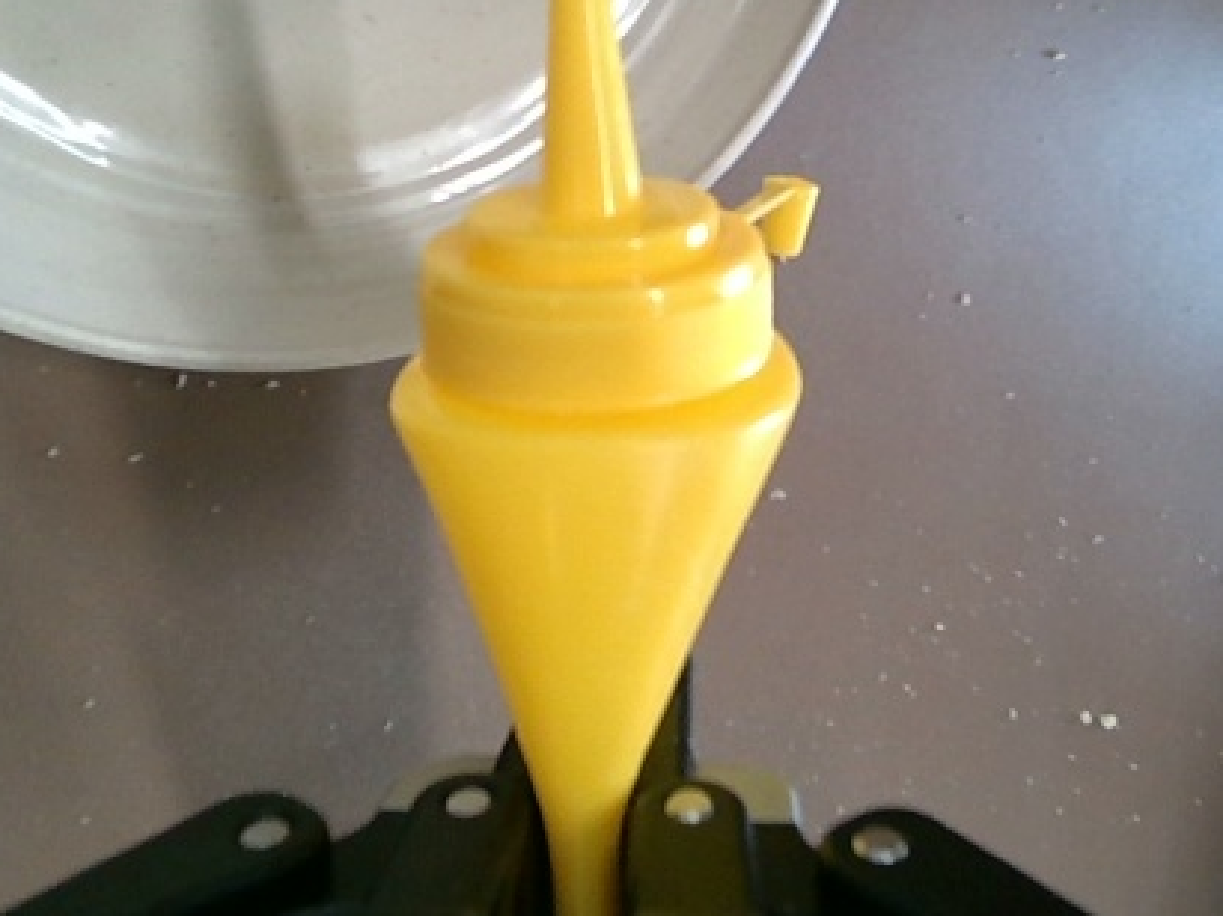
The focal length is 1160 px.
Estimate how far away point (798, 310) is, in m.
0.28
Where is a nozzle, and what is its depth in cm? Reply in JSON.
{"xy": [590, 165], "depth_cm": 12.3}
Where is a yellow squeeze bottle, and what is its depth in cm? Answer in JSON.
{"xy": [599, 394], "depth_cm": 11.5}
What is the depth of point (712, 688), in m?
0.31
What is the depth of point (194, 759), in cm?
22.9
